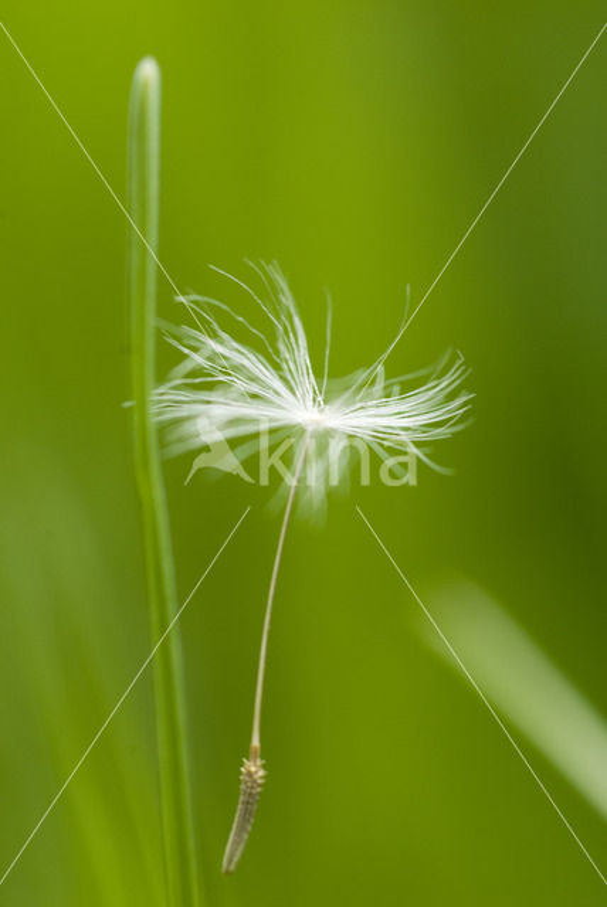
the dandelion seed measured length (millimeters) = 22
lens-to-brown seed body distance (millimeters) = 35
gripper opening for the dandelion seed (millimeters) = 11
